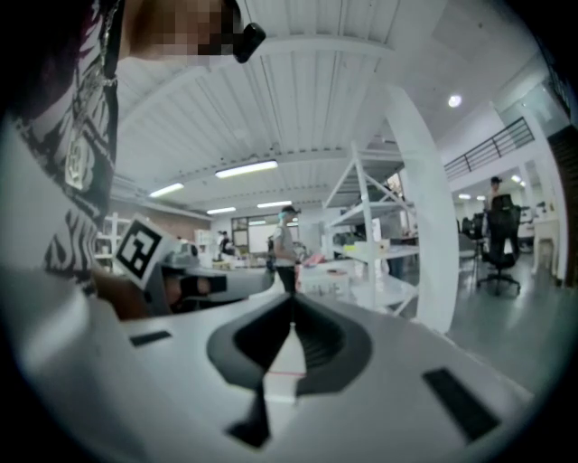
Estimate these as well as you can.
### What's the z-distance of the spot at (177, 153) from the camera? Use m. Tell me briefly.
Depth: 1.86 m.

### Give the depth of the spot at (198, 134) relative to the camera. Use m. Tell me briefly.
Maybe 1.60 m.

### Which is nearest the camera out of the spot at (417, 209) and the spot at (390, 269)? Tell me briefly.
Going with the spot at (417, 209).

